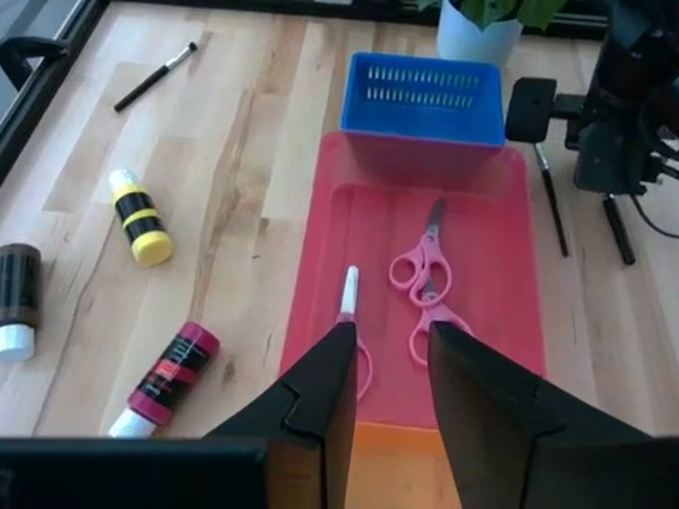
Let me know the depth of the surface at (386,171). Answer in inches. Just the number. 18.3
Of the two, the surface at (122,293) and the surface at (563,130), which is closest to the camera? surface at (122,293)
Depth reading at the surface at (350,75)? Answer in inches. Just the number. 18.4
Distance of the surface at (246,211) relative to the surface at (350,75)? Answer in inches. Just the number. 6.8
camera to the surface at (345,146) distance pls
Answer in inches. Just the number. 17.3
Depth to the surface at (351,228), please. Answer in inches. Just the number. 17.7
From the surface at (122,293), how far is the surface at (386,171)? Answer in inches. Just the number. 10.8
